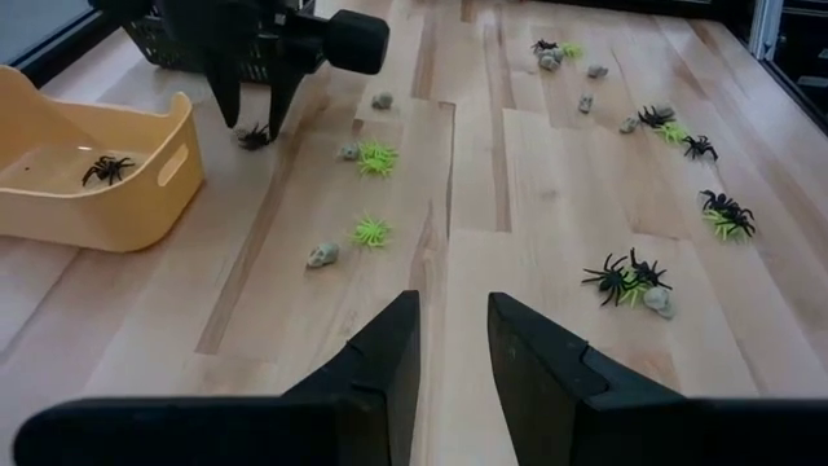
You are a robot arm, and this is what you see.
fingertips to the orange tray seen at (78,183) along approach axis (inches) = 7
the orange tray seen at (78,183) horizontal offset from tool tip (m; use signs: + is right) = -0.24
